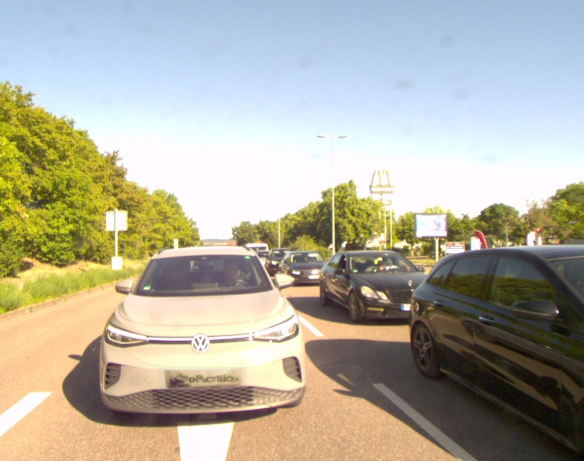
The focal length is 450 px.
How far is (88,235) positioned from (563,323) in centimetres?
3216

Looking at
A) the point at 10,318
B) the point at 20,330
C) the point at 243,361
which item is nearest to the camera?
the point at 243,361

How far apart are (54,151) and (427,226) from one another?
42.9m

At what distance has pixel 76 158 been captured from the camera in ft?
94.8

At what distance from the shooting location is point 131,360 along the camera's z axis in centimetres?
376

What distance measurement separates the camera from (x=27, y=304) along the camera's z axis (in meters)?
12.0

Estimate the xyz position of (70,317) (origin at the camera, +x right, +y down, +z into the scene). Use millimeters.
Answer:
(-6107, 2367, 11358)

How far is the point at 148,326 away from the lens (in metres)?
3.91

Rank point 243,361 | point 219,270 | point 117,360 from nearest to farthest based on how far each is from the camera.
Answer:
point 243,361
point 117,360
point 219,270

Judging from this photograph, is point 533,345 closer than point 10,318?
Yes

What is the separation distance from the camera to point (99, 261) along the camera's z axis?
127 ft

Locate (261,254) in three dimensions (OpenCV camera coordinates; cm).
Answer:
(-268, 188, 3469)

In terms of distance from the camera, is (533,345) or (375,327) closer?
(533,345)

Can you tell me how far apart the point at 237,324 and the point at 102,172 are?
125 feet

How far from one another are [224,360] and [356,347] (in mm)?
4529

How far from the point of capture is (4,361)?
660 cm

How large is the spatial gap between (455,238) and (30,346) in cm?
6703

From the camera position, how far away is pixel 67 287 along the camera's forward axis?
1454cm

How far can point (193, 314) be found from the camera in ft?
13.7

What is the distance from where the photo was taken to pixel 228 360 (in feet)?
11.6

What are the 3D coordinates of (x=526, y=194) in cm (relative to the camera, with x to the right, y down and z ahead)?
(1938, -296, 4275)

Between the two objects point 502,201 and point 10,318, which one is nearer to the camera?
point 10,318

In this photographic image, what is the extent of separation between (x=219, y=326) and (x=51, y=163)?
27704 millimetres
